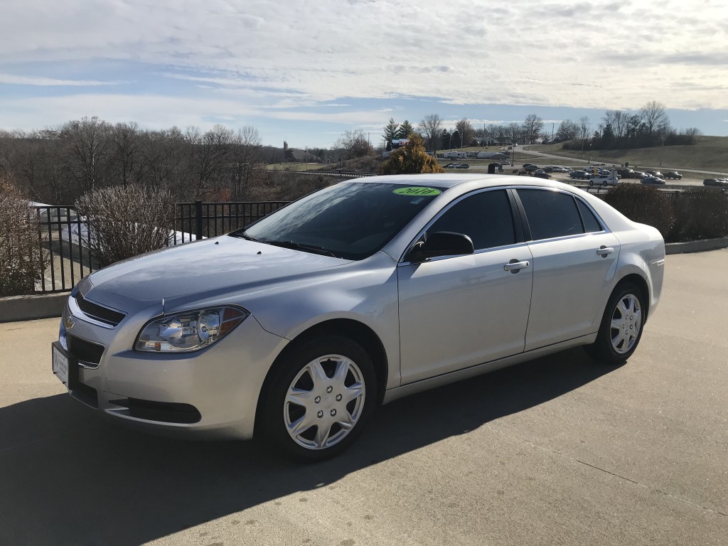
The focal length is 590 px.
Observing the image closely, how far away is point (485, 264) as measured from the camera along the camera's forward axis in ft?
13.2

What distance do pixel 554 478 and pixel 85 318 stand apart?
2762 mm

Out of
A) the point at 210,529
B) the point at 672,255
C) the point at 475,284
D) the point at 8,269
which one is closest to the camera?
the point at 210,529

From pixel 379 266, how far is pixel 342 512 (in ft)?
4.55

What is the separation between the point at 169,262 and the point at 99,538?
1615 millimetres

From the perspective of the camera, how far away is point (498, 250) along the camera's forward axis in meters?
4.16

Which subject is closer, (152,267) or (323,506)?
(323,506)

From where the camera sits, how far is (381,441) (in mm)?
3709

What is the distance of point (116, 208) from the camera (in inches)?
295

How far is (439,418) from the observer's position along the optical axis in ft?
13.5

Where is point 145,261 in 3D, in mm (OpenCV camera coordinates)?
(-1398, -70, 3754)

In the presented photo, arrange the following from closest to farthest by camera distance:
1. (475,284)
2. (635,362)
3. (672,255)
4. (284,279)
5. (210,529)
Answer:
(210,529) → (284,279) → (475,284) → (635,362) → (672,255)

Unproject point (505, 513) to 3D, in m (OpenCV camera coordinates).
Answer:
(0.71, 1.21, 2.96)

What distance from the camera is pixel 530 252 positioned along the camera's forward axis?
432 cm

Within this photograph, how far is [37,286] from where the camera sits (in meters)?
7.57

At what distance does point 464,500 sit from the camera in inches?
121

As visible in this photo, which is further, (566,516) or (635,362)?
(635,362)

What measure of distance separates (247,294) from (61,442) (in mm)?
1624

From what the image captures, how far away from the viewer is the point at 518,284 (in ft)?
13.7

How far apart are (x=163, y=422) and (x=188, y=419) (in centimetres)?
13

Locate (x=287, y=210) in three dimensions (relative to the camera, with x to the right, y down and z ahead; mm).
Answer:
(-630, -519, 4840)

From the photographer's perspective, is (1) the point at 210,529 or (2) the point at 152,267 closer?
(1) the point at 210,529

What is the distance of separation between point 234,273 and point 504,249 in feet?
6.43
